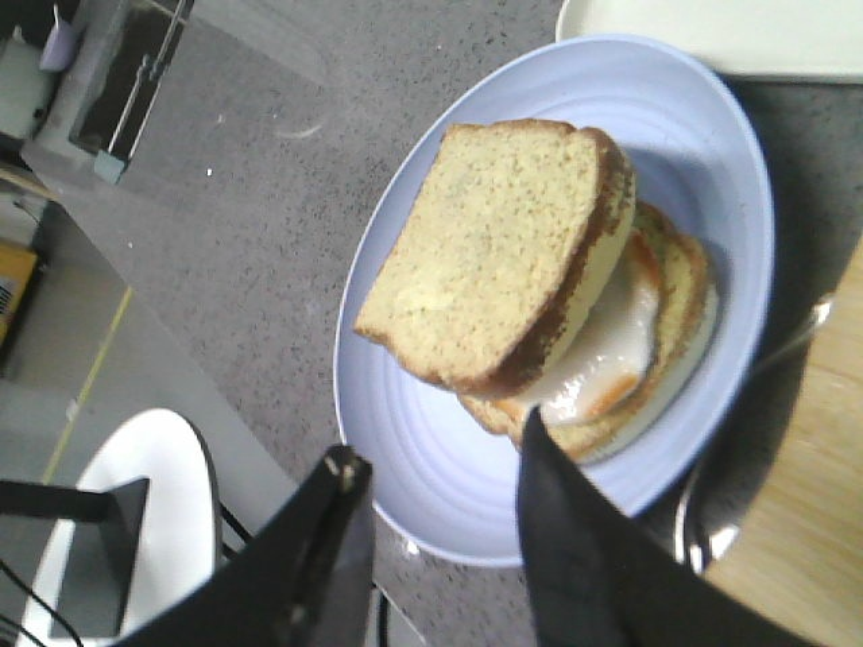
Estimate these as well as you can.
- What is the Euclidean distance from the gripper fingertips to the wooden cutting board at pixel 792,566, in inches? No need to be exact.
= 5
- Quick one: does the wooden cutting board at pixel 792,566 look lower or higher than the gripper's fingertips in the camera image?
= lower
